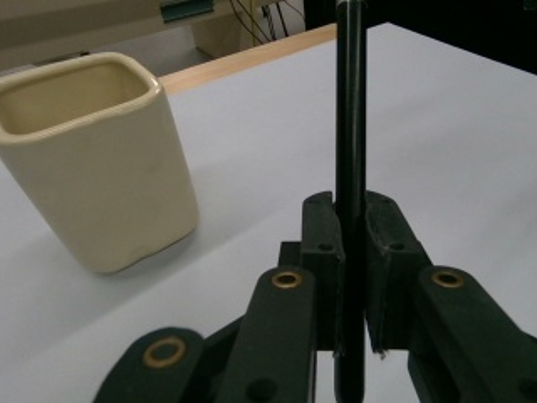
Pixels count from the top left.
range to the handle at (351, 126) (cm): 7.7
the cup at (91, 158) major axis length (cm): 12.6
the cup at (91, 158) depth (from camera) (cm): 17.7
